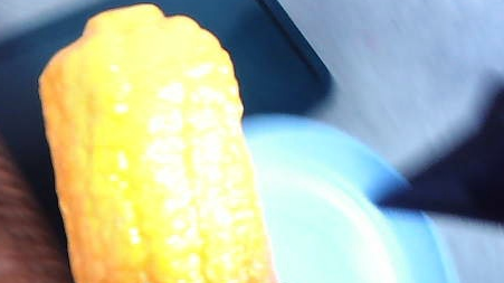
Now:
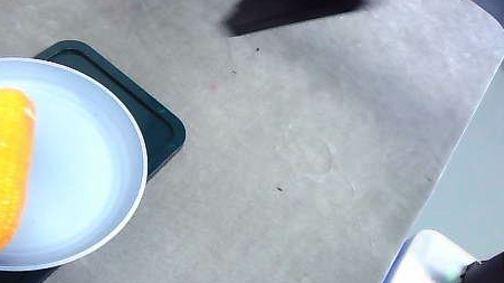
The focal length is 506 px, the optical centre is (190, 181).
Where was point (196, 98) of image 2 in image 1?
[346, 48]
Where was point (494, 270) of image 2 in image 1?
out of view
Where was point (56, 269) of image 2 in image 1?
hidden
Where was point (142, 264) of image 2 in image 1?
hidden
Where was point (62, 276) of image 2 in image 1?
hidden
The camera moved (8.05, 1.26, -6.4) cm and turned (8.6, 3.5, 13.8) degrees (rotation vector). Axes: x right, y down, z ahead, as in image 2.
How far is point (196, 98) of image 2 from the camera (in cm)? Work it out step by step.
In image 1: (346, 48)
Lens distortion: small
With the camera's turn undone = (346, 48) rotated by (-8.6, -3.5, -13.8) degrees = (283, 99)
Disparity in x = 283 - 196 = 87 px
Pixels from centre = 283 - 190 = 93 px
Depth = (focal length * move right - pixels from centre * move ahead) / disparity = (506 * 8.05 - 93 * (-6.4)) / 87 = (4073.3 - (-595.2)) / 87 = 4668.5 / 87 = 53.7 cm
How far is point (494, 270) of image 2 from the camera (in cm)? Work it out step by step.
In image 1: out of view, so can't triangulate
Depth ~ 45.0 cm
